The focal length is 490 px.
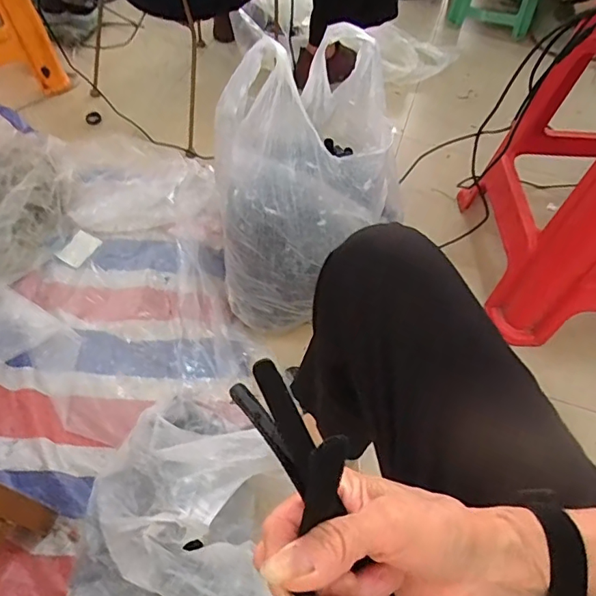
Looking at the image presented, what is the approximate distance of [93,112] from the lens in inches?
45.55

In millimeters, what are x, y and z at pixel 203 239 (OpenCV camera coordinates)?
(-179, -110, 933)

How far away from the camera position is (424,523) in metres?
0.222

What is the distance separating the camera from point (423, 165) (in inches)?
45.69

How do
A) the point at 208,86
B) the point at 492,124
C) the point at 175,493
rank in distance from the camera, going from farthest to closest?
the point at 208,86
the point at 492,124
the point at 175,493

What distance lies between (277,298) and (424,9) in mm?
1137

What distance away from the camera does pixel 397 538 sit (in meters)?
0.218

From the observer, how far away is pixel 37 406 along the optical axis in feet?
2.518

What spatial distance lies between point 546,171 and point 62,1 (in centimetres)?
130.4

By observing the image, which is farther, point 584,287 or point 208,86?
point 208,86

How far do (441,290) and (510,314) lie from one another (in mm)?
569

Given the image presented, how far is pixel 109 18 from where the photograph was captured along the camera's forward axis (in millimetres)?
1298

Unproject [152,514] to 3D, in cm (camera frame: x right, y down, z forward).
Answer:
(-17.3, 25.6, 58.5)

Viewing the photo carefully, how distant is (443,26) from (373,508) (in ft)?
5.340

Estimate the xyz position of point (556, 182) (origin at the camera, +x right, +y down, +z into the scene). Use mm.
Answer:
(595, -267, 1136)

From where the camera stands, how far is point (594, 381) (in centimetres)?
86.4

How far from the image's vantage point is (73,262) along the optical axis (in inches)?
36.74

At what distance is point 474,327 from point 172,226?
732mm

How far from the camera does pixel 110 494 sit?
64.0 cm

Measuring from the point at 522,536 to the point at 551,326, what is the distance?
0.694 m

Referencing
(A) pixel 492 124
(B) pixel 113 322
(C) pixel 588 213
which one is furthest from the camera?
(A) pixel 492 124

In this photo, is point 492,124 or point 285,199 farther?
point 492,124

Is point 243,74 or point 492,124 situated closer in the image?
point 243,74
